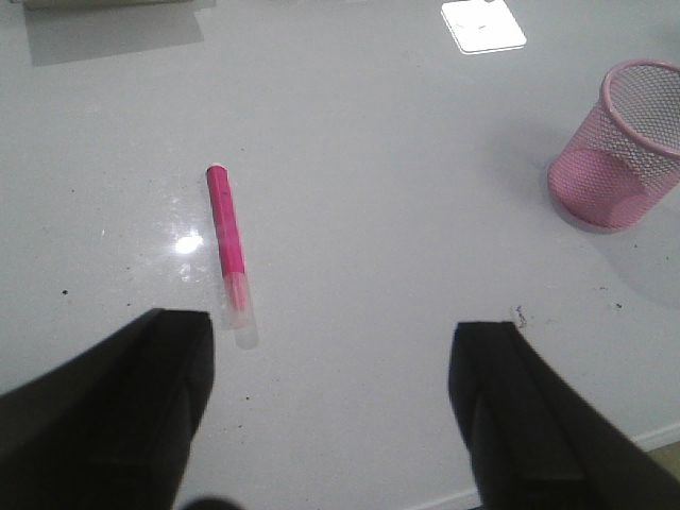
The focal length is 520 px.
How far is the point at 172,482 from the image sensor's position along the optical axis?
0.289 ft

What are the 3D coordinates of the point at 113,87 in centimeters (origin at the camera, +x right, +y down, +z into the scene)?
(-19.7, -12.5, 45.5)

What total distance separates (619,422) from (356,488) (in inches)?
6.92

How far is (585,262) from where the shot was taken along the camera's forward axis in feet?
1.302

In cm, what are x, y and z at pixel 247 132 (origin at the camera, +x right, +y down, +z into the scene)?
(-7.9, -8.4, 44.0)

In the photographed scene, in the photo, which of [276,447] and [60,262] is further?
[60,262]

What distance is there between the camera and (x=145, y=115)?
0.441 metres

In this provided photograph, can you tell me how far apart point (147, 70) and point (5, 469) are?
1.507 feet

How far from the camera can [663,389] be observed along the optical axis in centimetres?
35.1

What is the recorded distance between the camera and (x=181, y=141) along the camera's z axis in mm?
430

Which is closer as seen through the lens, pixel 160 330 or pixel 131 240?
pixel 160 330

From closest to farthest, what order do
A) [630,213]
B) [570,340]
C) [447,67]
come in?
[570,340]
[630,213]
[447,67]

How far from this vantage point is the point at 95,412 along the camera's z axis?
0.260 feet

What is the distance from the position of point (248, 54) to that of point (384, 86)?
130 millimetres

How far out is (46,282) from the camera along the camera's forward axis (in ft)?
1.174

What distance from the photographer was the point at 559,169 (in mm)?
417

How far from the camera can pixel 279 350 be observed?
0.345 meters

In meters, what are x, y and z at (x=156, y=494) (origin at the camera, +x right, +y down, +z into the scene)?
(-0.028, 0.040, 0.080)

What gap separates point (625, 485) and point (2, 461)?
0.079 metres

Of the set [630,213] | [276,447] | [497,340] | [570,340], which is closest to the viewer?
[497,340]

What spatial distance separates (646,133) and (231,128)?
1.084 feet

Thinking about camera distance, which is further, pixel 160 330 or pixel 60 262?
pixel 60 262

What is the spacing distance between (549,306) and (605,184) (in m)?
0.097
